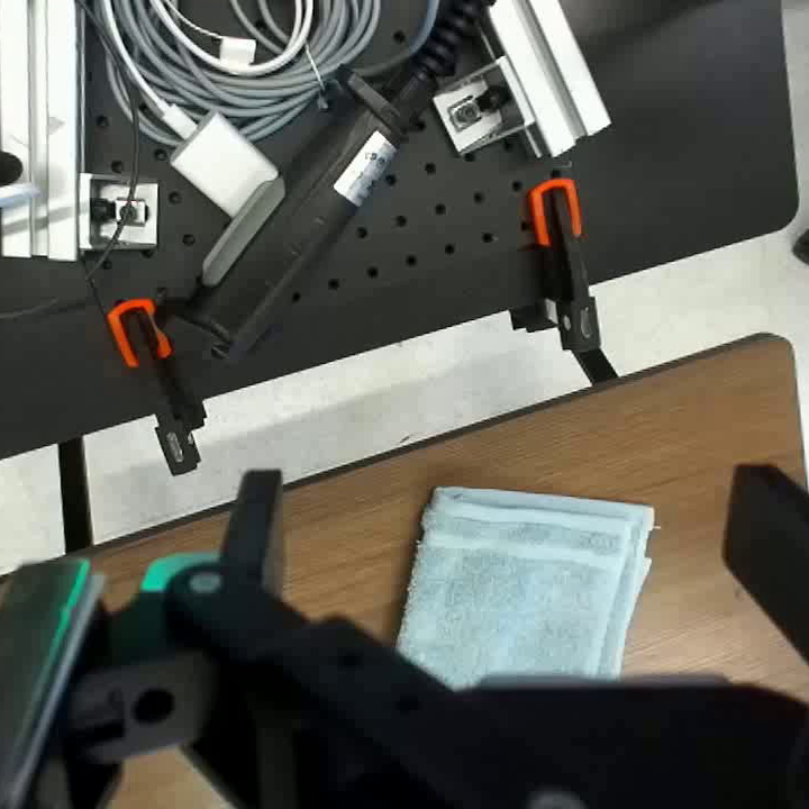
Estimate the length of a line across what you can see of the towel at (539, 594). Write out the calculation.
True span ≈ 17.8 cm
Opposite edges: (408, 581), (635, 604)
Span in pixels = √((635 - 408)² + (604 - 581)²) = 228 px
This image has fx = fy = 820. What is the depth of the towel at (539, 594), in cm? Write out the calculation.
Distance from the camera = focal length · true span / span in pixels = 820 · 17.8 / 228 = 64.0 cm
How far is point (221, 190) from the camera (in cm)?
46.5
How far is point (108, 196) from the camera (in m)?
0.469
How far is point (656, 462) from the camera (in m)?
0.604
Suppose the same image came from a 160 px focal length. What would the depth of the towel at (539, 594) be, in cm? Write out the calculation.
Distance from the camera = focal length · true span / span in pixels = 160 · 17.8 / 228 = 12.5 cm
